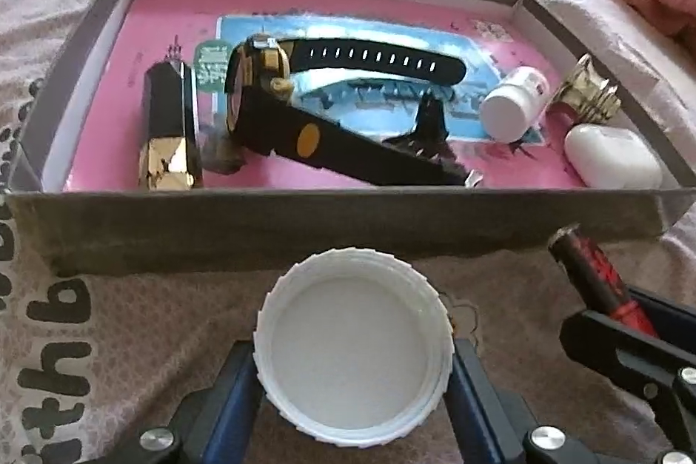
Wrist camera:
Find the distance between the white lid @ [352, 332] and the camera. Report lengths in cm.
I'd estimate 11.1 cm.
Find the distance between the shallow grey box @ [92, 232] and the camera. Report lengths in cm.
I'd estimate 12.0 cm.
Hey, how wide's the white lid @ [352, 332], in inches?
Best guess: 1.9 in.
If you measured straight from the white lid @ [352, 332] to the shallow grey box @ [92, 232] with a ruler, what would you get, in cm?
~8.2 cm
